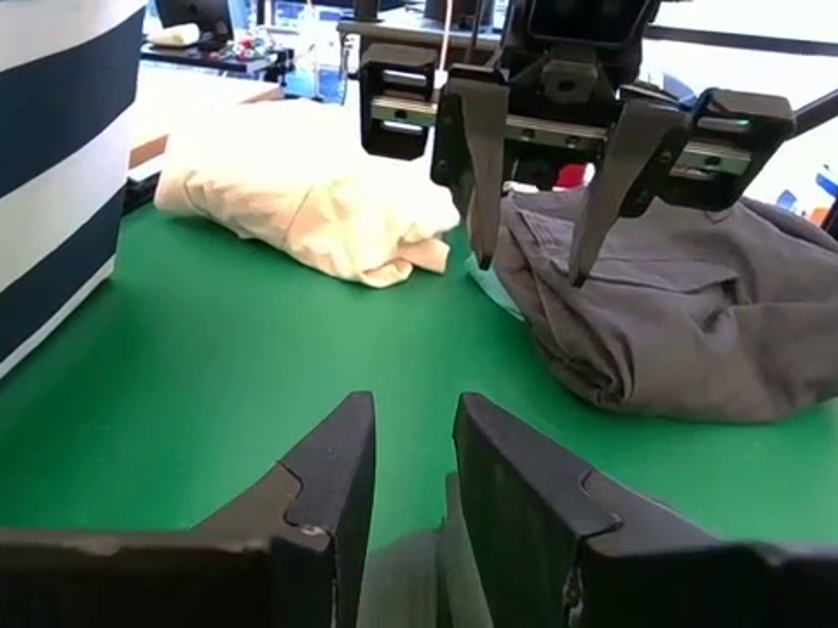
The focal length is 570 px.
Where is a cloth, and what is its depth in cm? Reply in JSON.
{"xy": [267, 171], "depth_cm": 53.9}
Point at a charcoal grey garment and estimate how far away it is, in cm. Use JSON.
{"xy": [727, 325], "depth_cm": 39.7}
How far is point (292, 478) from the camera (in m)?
0.07
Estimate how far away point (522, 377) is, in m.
0.42
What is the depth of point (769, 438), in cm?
38.2
